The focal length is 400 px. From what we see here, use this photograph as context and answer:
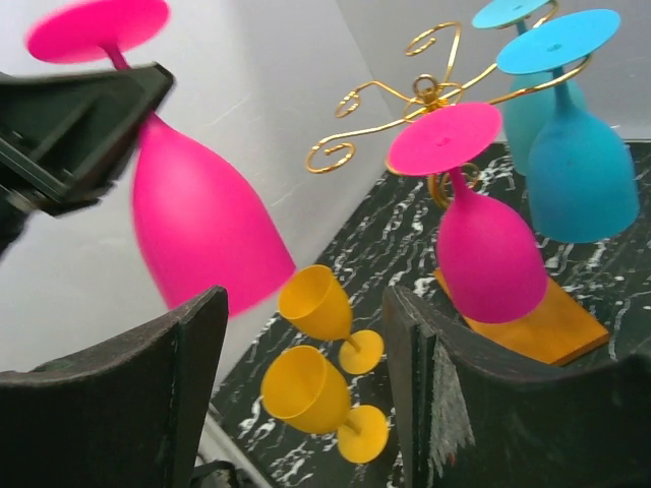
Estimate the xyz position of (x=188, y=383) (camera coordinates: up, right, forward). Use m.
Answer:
(-0.036, -0.037, 0.107)

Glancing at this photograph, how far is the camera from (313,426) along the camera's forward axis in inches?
16.56

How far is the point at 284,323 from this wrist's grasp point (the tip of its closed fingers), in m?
0.617

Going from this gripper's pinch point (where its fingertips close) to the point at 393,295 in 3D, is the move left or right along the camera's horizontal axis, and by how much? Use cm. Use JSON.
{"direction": "right", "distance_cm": 3.1}

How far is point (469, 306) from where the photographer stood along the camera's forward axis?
340 mm

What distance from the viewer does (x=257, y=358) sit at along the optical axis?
727 mm

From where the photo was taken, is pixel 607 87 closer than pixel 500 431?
No

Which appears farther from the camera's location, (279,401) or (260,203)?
(279,401)

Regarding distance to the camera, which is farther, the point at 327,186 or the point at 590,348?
the point at 327,186

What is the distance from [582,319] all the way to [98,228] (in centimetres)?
65.8

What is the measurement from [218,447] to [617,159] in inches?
25.57

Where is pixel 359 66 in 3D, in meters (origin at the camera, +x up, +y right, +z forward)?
(0.384, 0.071, 0.844)

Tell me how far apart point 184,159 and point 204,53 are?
51.4 cm

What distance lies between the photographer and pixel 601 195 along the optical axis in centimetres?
31.5

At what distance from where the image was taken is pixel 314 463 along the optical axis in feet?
1.755

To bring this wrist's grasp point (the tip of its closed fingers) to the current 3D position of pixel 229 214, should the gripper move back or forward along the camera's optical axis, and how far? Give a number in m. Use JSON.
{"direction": "forward", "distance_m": 0.065}

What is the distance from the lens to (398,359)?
4.93 inches

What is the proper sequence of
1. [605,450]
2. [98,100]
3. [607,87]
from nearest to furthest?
[605,450]
[98,100]
[607,87]

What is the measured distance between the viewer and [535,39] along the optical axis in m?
0.294

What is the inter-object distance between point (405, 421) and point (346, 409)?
14.00 inches

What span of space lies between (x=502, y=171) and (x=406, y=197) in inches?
7.29

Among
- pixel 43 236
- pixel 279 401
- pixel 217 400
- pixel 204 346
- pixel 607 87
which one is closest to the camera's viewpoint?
pixel 204 346

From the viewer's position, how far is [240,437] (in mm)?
628

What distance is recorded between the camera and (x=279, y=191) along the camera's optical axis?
77.6 cm

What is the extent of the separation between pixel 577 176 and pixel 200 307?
31.1 cm

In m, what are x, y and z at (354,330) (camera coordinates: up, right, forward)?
(-0.135, 0.046, 0.652)

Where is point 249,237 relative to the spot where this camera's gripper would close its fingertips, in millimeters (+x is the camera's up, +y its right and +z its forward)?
(22, -34, 71)
